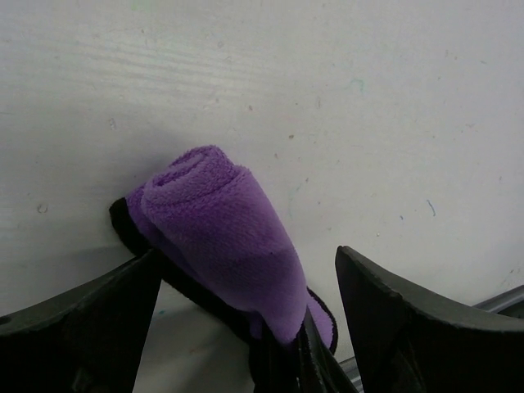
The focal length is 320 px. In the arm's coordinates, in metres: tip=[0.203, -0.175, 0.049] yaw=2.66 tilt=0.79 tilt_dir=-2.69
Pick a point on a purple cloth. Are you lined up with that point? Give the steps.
Purple cloth: at (206, 209)
Going straight down, the gripper lands at: (249, 251)
Offset right in the picture ≈ -0.025 m
Offset up in the picture ≈ 0.026 m
Picture right, in the arm's axes = (cos(yaw), sin(yaw)) = (cos(2.66), sin(2.66)) = (-0.886, 0.463)
Picture up, in the arm's axes = (-sin(yaw), cos(yaw)) = (-0.463, -0.886)
Move = offset right × picture right + offset up × picture up = -0.025 × (-0.886, 0.463) + 0.026 × (-0.463, -0.886) = (0.010, -0.035) m
New position = tip + move = (0.203, -0.175) + (0.010, -0.035) = (0.213, -0.210) m
Length of the move = √(0.010² + (-0.035)²) = 0.036 m
Lined up (within 0.02 m)? 0.036 ≥ 0.02, so no
